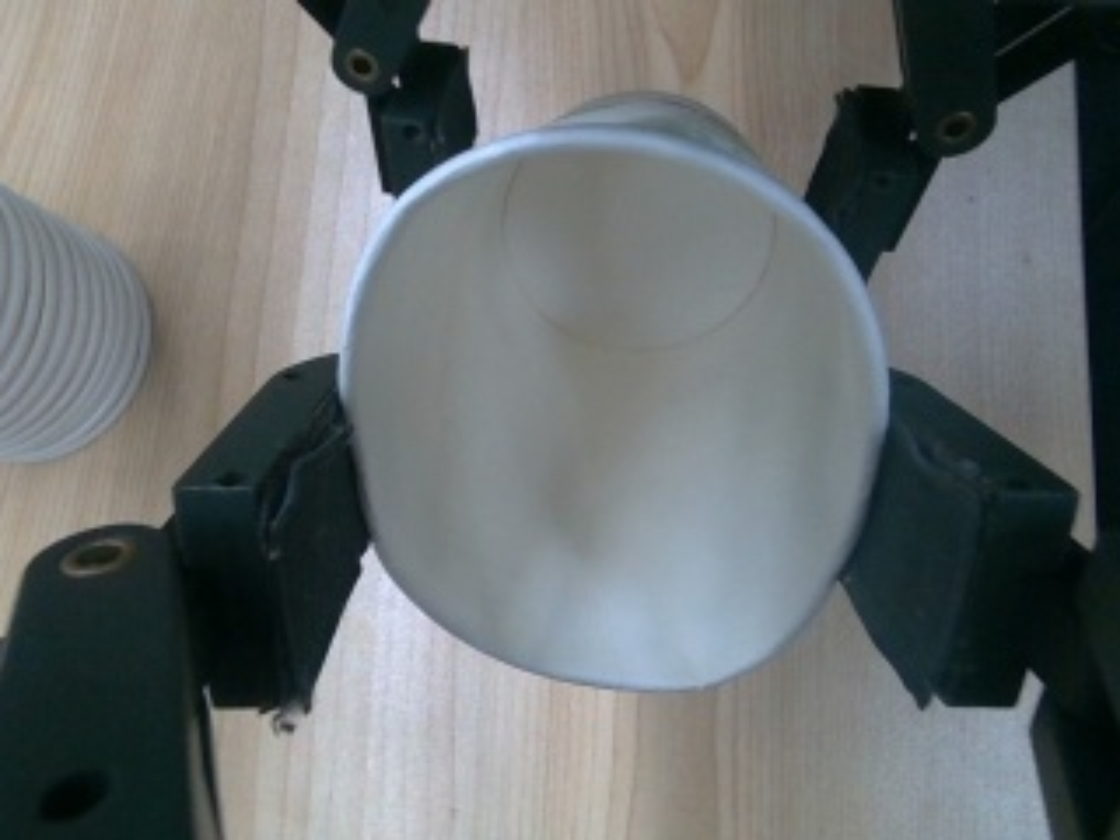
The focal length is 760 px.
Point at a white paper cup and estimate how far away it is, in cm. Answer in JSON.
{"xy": [617, 369], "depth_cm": 14.2}
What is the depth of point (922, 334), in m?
0.196
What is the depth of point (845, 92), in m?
0.131
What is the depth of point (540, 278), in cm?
14.1
